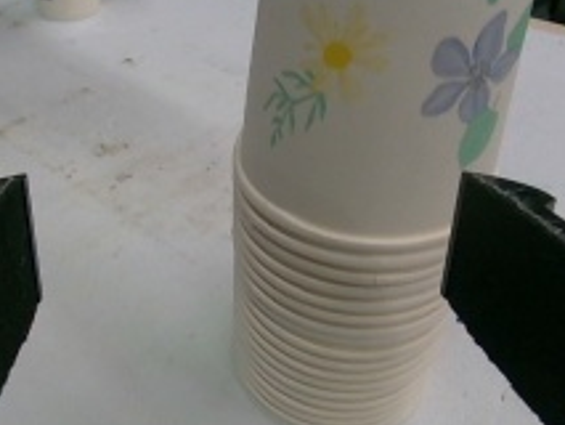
Query: Camera-to-spot at (290, 317) range? Tell me briefly.
Result: About 163 millimetres.
Query: I need the actual distance from the spot at (356, 354) to the spot at (545, 6), not the on-screen one. Tell me briefly.
Result: 1819 millimetres
Query: More than 120 millimetres between the camera and the spot at (112, 285)?
Result: yes
